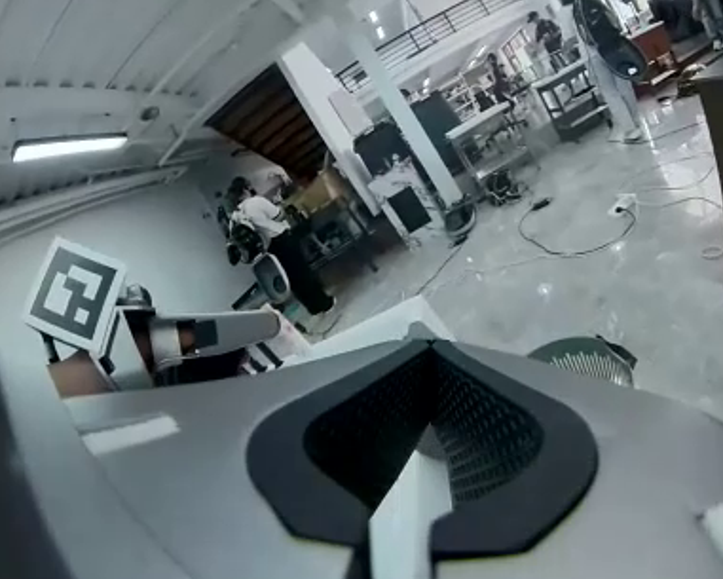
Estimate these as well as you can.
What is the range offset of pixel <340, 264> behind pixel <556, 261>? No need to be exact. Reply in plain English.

Close to 2.3 m.

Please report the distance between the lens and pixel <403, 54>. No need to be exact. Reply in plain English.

Approximately 6.4 m.

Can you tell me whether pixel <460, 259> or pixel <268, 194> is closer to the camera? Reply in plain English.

It's pixel <460, 259>.

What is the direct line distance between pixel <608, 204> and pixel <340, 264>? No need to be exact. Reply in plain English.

Approximately 2.9 m.

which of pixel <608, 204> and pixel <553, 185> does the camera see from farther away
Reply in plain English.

That's pixel <553, 185>.

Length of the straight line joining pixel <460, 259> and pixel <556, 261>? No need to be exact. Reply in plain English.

Somewhere around 0.8 m.

